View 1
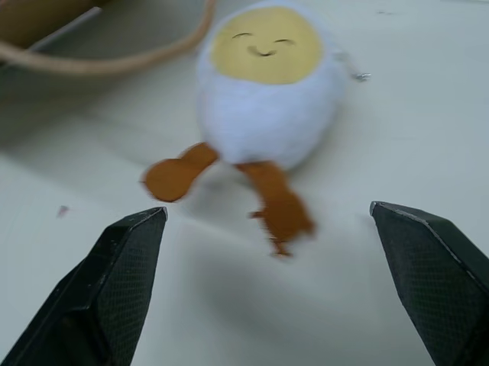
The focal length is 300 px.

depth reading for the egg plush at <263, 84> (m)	0.12
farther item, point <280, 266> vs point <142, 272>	point <280, 266>
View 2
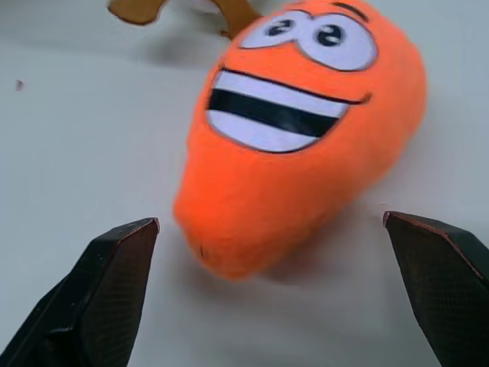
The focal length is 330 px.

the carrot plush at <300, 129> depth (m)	0.09
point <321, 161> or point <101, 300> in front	point <101, 300>
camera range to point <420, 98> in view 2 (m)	0.11
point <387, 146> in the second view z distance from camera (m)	0.10
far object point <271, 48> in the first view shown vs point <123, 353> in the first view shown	point <271, 48> in the first view shown
